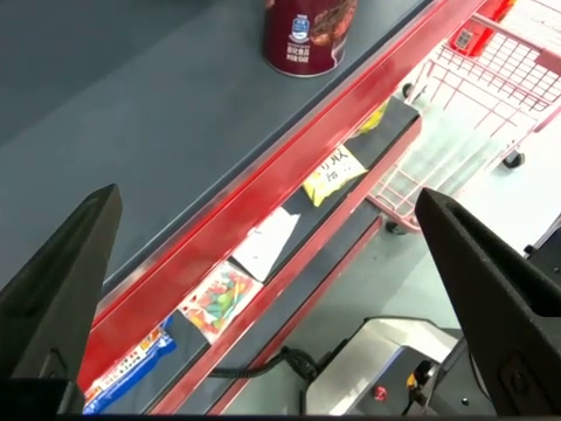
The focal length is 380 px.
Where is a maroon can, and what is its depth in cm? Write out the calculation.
Position in the image: (306, 25)
Endpoints: (264, 38), (345, 38)
Span in the image = 345 - 264 = 81 px
Physical span ≈ 5.8 cm
Distance from the camera = focal length × physical span / span in the image = 380 × 5.8 / 81 = 27.2 cm
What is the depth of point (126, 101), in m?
0.284
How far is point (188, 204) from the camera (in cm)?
24.1
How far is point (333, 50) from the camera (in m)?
0.276
